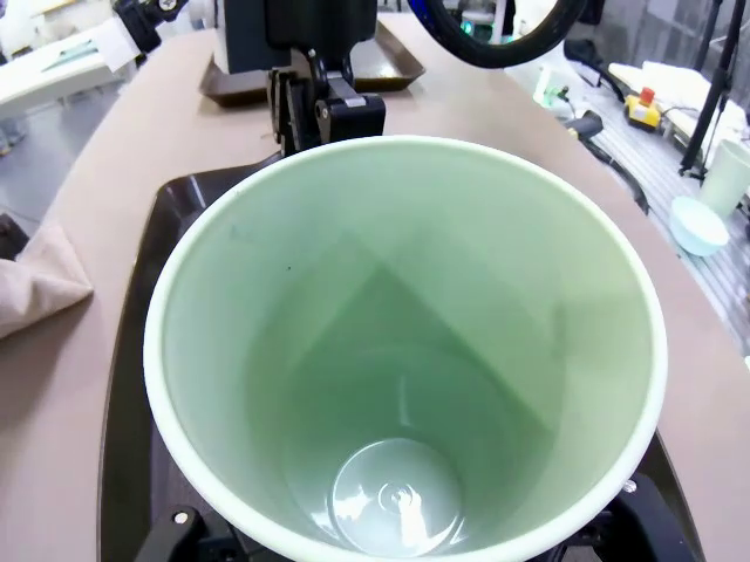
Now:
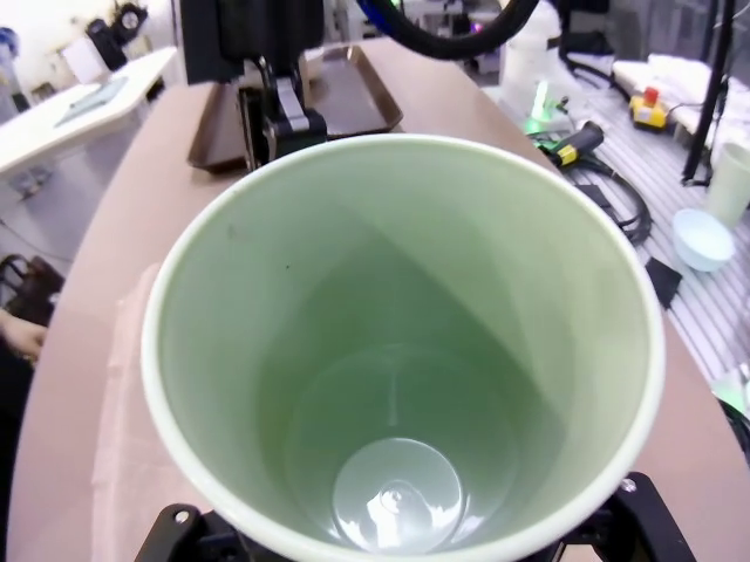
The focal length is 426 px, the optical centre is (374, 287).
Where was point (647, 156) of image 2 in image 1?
[641, 150]
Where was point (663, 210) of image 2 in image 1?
[659, 197]
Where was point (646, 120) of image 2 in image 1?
[641, 117]
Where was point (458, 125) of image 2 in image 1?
[476, 88]
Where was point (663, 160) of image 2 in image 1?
[656, 155]
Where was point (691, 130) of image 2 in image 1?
[686, 129]
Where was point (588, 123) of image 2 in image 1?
[589, 112]
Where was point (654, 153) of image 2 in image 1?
[647, 148]
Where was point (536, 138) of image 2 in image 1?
hidden
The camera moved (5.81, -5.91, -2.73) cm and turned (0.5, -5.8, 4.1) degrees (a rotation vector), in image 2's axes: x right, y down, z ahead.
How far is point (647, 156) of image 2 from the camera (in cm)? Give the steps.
Same point in image 1: (641, 150)
Lens distortion: too large to triangulate
Depth by eye ≈ 72.5 cm
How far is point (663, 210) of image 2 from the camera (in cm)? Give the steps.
Same point in image 1: (659, 197)
Lens distortion: too large to triangulate
Depth by eye ≈ 61.0 cm
